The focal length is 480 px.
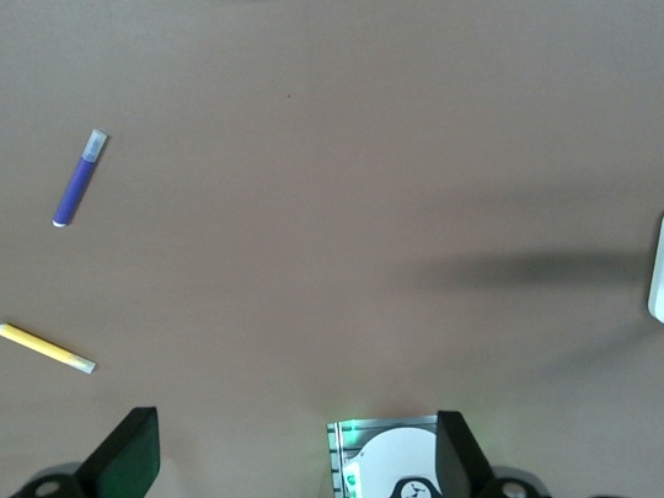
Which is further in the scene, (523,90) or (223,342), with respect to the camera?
(223,342)

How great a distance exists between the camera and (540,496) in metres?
0.103

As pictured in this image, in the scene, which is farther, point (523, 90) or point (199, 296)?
point (199, 296)

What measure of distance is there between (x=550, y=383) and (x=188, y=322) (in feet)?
1.685

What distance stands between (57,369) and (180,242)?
0.891ft

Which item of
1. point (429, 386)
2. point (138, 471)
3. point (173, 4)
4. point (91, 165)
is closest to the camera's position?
point (138, 471)

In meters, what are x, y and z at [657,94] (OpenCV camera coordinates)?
(0.373, -0.178, 0.538)

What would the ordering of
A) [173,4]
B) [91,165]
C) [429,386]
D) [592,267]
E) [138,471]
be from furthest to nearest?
[429,386]
[592,267]
[91,165]
[173,4]
[138,471]

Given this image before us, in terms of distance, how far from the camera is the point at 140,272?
2.019ft

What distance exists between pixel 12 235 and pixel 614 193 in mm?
752

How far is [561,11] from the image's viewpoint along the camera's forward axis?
509 mm

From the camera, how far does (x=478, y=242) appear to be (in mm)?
601

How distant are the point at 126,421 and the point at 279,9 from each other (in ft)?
1.582

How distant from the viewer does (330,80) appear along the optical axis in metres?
0.534

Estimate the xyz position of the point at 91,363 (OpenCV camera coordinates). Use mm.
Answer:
(-336, 160, 662)

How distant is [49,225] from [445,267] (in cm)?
50.3

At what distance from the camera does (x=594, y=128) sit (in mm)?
551

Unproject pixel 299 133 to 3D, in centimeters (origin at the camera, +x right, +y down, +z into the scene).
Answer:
(-3.8, -13.5, 55.4)

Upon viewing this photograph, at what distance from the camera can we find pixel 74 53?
0.524 m

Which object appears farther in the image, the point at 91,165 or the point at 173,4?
the point at 91,165

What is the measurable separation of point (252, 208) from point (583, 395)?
1.767 feet

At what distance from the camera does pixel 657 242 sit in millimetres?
600

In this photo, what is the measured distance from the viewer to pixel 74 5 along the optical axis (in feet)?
1.663
